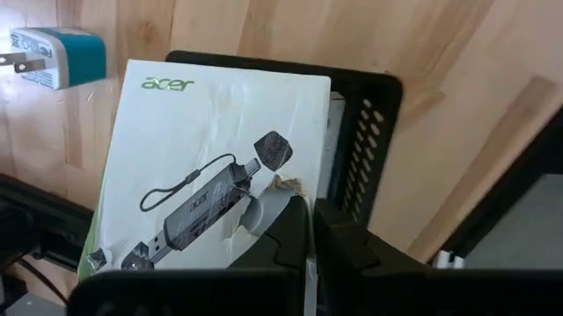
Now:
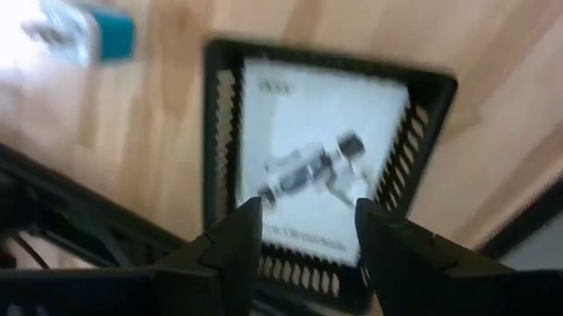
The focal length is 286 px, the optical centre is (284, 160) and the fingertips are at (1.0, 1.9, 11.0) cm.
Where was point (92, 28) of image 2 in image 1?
[60, 52]
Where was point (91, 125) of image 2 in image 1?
[76, 144]
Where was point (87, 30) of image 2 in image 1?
[55, 55]
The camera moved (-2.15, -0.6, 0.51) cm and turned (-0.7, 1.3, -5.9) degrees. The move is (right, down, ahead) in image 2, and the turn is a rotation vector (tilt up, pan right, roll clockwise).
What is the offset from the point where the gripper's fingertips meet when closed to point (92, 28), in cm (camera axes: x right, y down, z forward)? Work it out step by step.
In image 1: (60, 52)
Lens distortion: small
With the camera's turn undone = (60, 52) rotated by (0.7, -1.3, 5.9) degrees = (61, 23)
Disparity in x = 61 − 92 = -31 px
Pixels from centre = 61 − 284 = -223 px
Depth = (focal length × move right − pixels from centre × move ahead) ÷ disparity = (286 × (-2.15) − (-223) × 0.51) ÷ (-31) = (-614.9 − (-113.73)) ÷ (-31) = -501.17 ÷ (-31) = 16.2 cm
Right of the camera ≈ -11.0 cm
Down from the camera ≈ -7.6 cm
Offset = (right, down, depth) − fingertips = (-11.0, -7.6, 16.2) − (1.0, 1.9, 11.0) = (-12.0, -9.5, 5.2) cm
Is that point where the fingertips would close? no
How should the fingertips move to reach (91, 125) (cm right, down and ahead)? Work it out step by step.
In image 1: (76, 144)
Lens distortion: small
With the camera's turn undone = (76, 144) rotated by (0.7, -1.3, 5.9) degrees = (69, 118)
Disparity in x = 69 − 91 = -22 px
Pixels from centre = 69 − 284 = -215 px
Depth = (focal length × move right − pixels from centre × move ahead) ÷ disparity = (286 × (-2.15) − (-215) × 0.51) ÷ (-22) = (-614.9 − (-109.65)) ÷ (-22) = -505.25 ÷ (-22) = 23.0 cm
Right of the camera ≈ -15.7 cm
Down from the camera ≈ -2.8 cm
Offset = (right, down, depth) − fingertips = (-15.7, -2.8, 23.0) − (1.0, 1.9, 11.0) = (-16.7, -4.7, 12.0) cm
Is that point where the fingertips would close? no
